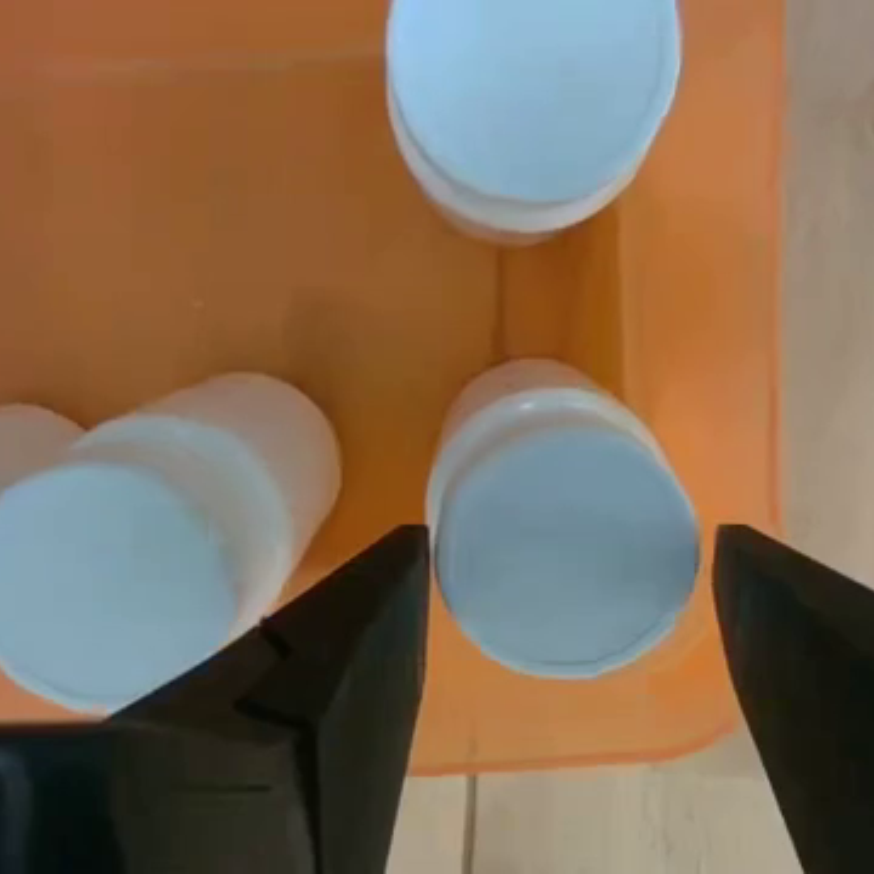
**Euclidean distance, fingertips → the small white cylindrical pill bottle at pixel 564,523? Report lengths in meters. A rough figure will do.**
0.01 meters

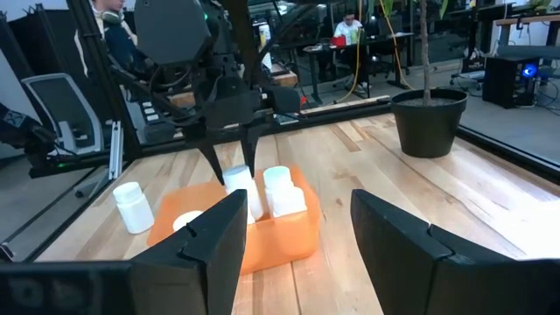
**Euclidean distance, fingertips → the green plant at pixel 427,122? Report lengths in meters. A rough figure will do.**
0.43 meters

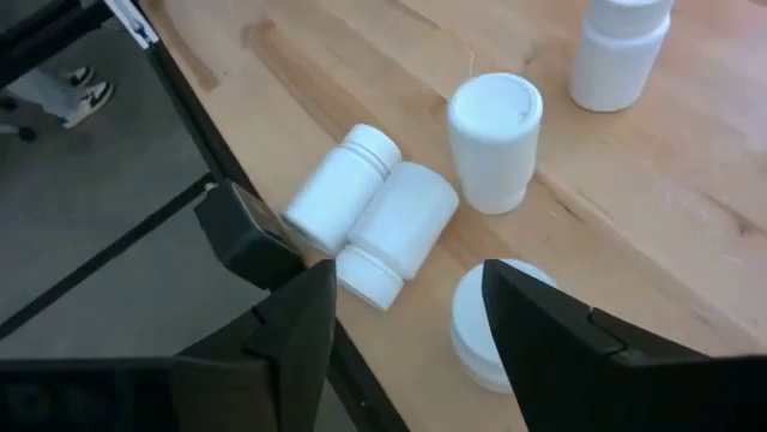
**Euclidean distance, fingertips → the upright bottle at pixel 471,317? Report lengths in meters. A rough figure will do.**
0.06 meters

